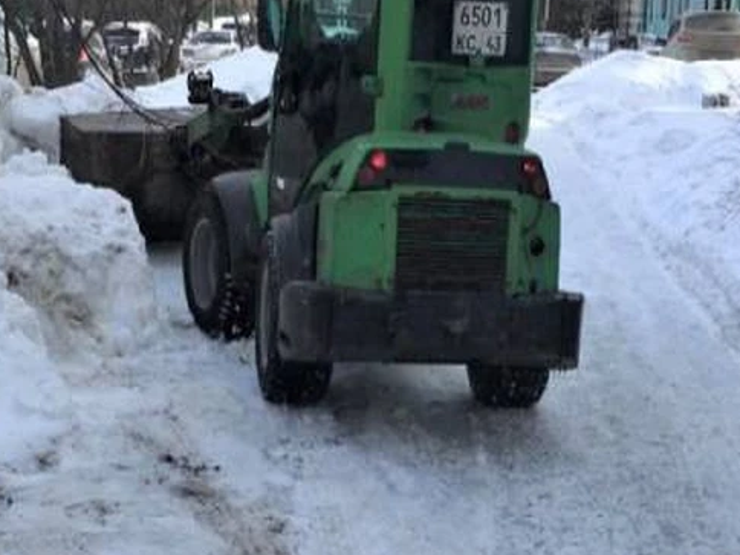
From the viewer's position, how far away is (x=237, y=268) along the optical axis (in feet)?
28.1

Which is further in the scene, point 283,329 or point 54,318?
point 54,318

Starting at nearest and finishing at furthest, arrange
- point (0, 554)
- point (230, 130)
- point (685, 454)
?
point (0, 554) → point (685, 454) → point (230, 130)

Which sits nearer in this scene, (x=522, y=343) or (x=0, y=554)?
(x=0, y=554)

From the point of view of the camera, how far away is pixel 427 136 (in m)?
7.16

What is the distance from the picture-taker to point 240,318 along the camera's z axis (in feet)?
28.9

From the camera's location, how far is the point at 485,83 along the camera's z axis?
7.49 metres

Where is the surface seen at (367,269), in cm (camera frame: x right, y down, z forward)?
(-1, -3, 701)

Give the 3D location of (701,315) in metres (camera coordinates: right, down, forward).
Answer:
(2.01, 0.23, 9.56)

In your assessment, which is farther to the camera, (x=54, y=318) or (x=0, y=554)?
(x=54, y=318)

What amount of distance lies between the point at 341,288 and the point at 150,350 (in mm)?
1960

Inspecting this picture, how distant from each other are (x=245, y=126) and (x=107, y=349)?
243 centimetres

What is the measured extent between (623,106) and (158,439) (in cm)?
1380

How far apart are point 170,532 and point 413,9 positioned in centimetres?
275

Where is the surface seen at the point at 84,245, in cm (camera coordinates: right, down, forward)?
(-158, -18, 884)

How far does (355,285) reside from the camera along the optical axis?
7008 mm

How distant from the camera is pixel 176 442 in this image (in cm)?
694

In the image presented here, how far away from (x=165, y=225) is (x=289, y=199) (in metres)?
3.64

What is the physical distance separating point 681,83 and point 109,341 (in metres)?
14.6

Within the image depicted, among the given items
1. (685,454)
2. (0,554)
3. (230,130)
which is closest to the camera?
(0,554)

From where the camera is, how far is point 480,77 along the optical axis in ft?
24.5

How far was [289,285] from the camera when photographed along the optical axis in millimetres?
7091

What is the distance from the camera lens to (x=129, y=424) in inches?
281
